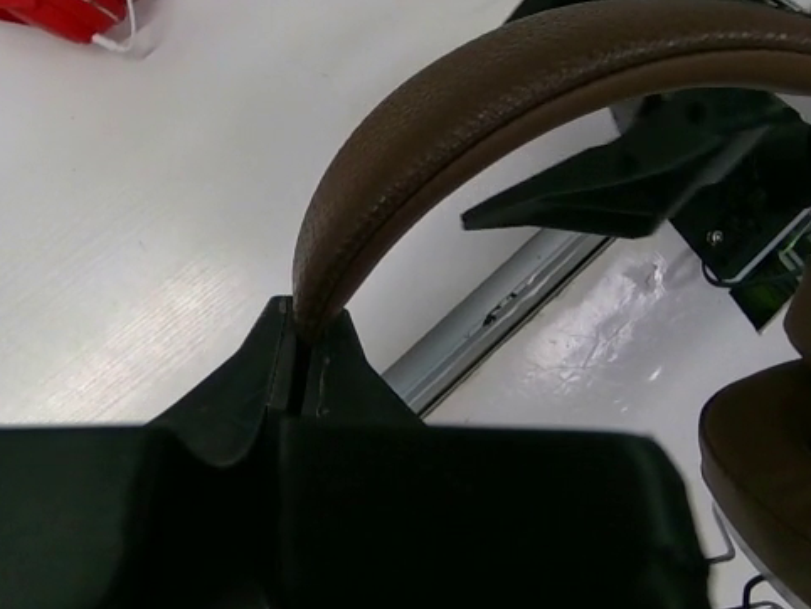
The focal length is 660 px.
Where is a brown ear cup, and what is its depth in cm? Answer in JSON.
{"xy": [788, 444], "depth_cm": 15.9}
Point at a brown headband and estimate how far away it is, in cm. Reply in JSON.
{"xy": [567, 63], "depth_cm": 10.5}
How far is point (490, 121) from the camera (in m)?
0.106
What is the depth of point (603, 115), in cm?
51.7
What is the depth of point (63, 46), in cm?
48.2
